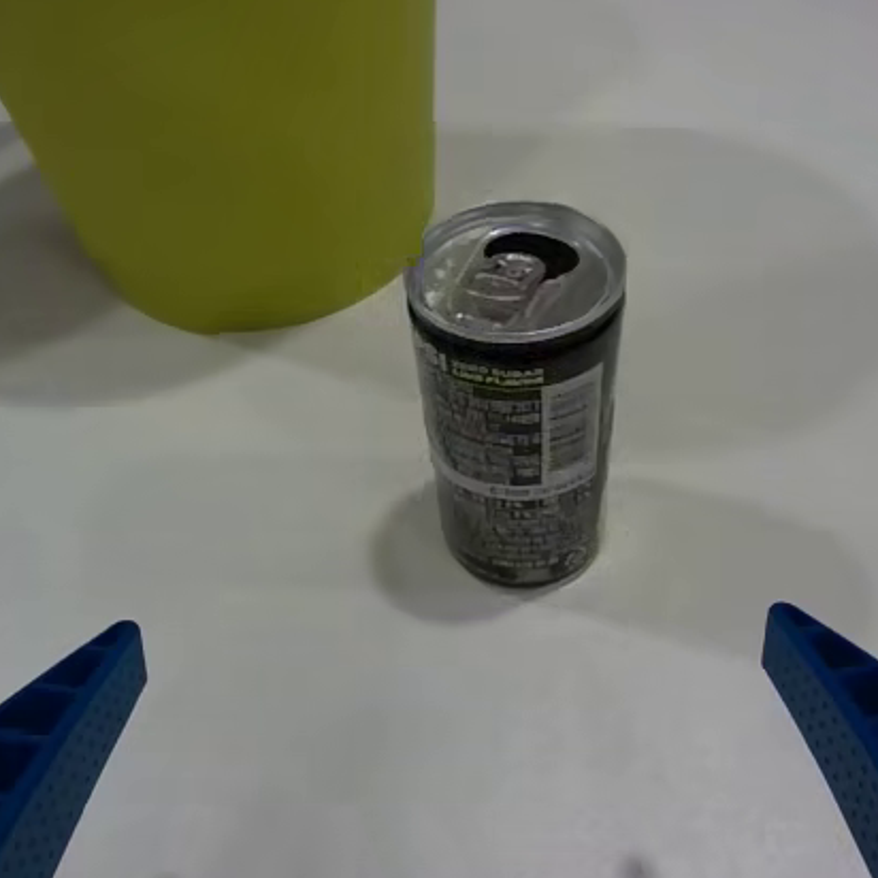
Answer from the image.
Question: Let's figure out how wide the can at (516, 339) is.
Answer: 4.7 centimeters

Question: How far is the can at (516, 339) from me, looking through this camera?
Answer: 18.1 centimeters

